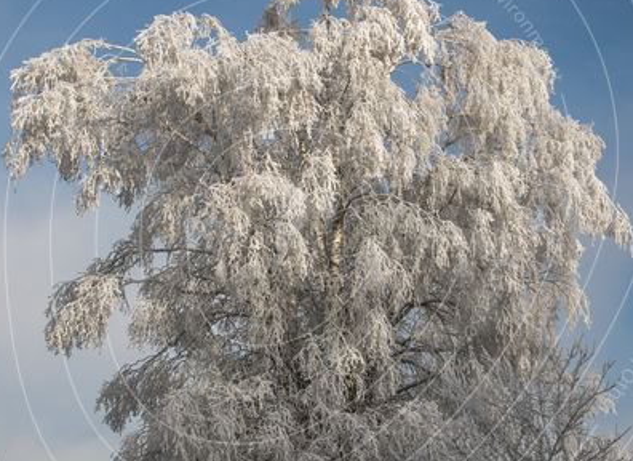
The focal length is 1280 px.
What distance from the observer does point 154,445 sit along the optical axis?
16.8 m

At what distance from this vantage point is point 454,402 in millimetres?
17429

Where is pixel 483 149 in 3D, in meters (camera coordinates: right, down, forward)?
(2.54, -1.23, 19.52)

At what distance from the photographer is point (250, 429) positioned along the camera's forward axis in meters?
17.1

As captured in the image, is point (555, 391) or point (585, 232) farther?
point (585, 232)

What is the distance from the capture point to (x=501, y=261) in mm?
18655

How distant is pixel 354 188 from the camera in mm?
18895

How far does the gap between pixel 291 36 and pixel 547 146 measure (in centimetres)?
436

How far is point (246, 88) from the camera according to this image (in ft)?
57.3

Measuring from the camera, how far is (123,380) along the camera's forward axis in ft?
60.6

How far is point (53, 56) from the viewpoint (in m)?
18.6

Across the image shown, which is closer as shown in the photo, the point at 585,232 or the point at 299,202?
the point at 299,202

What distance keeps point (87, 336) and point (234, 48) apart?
14.6 feet

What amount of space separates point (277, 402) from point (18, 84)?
593 cm

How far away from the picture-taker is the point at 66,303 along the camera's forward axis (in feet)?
59.4

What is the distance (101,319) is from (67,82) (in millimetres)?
3531

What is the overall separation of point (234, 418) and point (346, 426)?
1.51 metres

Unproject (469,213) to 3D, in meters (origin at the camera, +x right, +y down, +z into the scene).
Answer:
(2.23, -0.24, 18.75)

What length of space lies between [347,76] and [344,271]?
112 inches

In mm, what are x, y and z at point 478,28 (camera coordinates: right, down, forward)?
(2452, -3056, 19492)
